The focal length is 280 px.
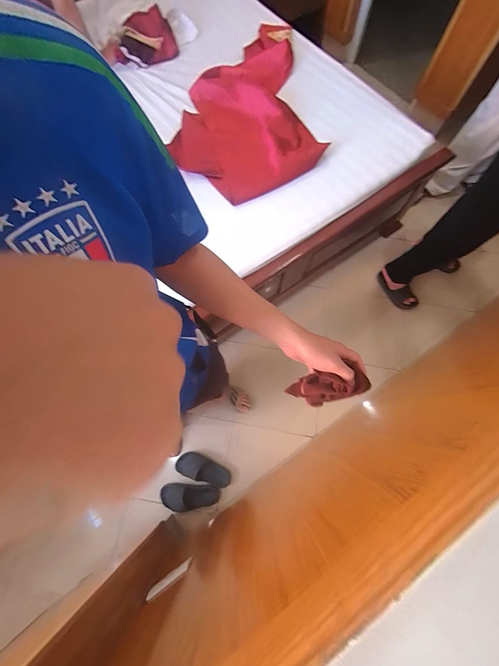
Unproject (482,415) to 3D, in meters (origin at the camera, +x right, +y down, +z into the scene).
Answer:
(0.381, 0.135, 0.454)

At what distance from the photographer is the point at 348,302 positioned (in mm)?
1545

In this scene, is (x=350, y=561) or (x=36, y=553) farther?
(x=36, y=553)

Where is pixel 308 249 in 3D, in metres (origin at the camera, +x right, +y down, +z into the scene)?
(0.233, -0.329, 1.089)

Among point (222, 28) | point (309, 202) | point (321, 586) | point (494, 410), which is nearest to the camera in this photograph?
point (321, 586)

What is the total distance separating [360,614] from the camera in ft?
0.91

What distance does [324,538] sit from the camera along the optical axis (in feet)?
1.41

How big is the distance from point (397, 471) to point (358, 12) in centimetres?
285.2

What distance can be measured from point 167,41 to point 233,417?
6.037 feet

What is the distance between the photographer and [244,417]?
134.6 cm

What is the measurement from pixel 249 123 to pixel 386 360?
1.27 m

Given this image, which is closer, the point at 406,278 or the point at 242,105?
the point at 242,105

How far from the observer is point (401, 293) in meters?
1.47

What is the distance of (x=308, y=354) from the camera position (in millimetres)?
430

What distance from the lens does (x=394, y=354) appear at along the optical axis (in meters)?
1.44

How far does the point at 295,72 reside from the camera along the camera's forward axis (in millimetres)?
1280

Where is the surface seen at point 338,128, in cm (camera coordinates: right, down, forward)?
(39.4, -90.5, 122.6)

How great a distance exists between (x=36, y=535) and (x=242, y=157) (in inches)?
73.85

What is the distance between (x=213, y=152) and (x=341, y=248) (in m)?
0.71

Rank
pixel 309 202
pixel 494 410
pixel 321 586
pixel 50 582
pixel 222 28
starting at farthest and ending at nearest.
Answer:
pixel 222 28
pixel 50 582
pixel 309 202
pixel 494 410
pixel 321 586

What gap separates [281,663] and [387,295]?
4.975ft

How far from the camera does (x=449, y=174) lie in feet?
5.00

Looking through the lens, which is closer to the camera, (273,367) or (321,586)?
(321,586)
